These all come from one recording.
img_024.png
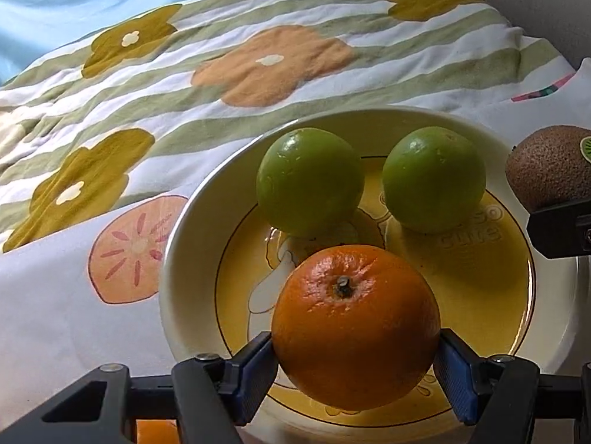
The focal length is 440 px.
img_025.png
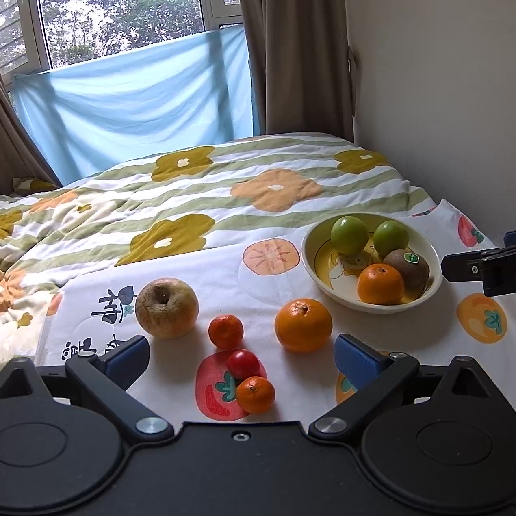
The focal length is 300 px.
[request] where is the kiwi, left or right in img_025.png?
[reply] right
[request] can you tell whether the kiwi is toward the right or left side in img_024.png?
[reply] right
